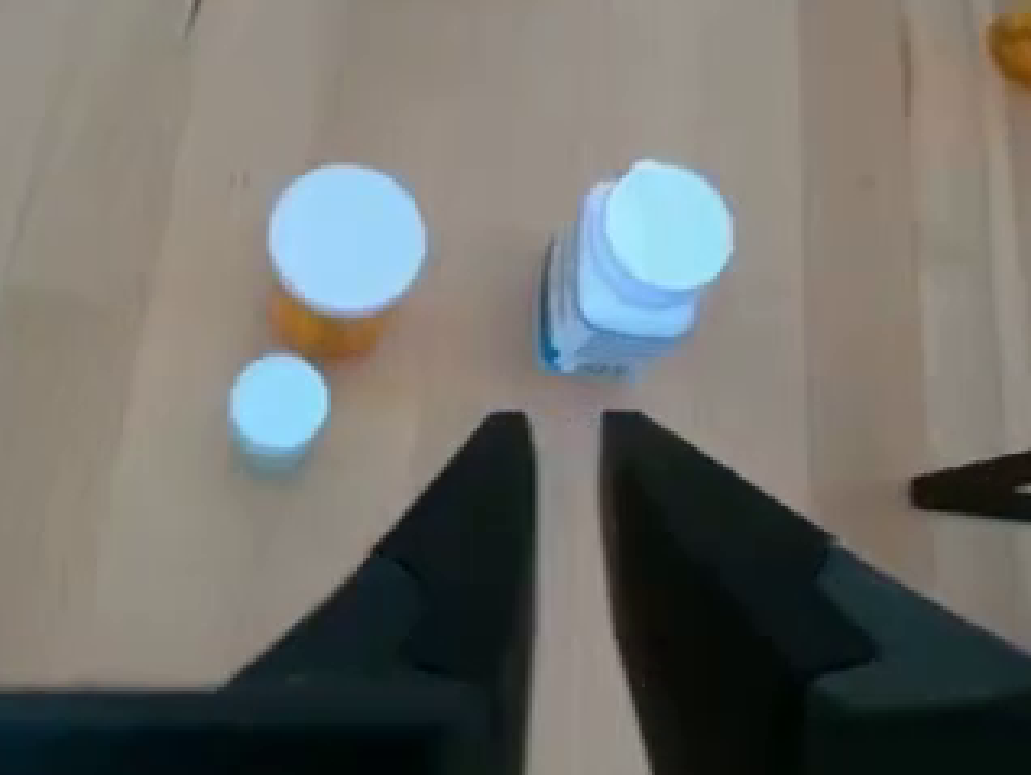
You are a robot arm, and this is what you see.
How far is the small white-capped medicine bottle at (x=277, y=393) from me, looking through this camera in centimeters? 28.6
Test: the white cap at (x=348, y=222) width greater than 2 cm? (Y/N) Y.
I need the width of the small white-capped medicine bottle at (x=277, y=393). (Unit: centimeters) 3.0
